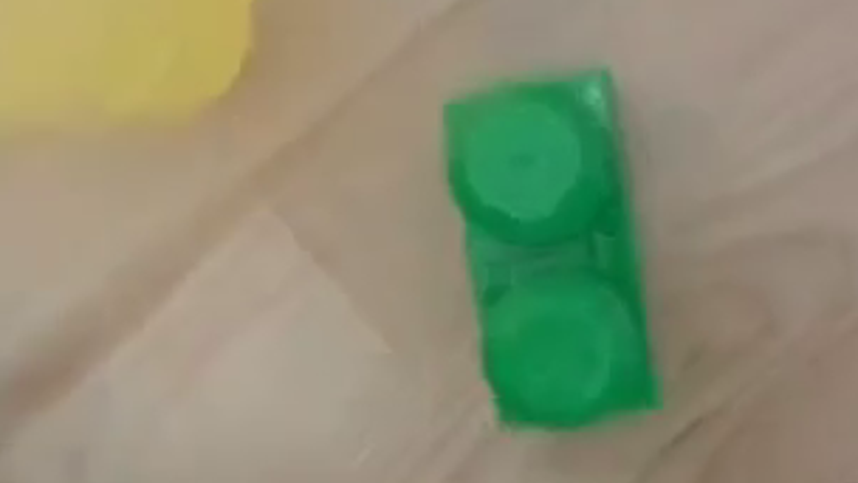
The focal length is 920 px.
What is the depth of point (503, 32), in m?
0.18
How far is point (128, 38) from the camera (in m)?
0.19
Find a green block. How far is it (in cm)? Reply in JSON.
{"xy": [540, 185], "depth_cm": 14.8}
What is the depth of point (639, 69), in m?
0.18
